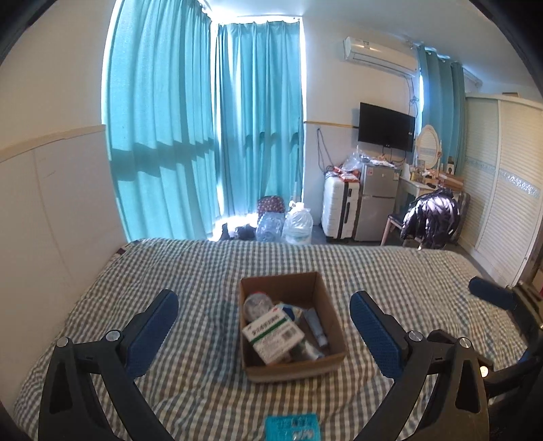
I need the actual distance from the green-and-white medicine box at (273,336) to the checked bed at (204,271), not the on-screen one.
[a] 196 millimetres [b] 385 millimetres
b
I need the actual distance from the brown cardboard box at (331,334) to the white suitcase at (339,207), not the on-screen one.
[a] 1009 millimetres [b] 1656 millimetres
b
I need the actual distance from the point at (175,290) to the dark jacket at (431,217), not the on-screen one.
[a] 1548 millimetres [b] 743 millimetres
a
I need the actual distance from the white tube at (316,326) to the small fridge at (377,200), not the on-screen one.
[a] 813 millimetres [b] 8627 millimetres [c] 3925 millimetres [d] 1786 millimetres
d
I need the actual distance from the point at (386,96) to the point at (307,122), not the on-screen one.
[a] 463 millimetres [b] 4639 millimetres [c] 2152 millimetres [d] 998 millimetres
d
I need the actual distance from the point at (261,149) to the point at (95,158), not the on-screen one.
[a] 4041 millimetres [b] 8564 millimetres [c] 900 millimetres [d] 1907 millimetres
d
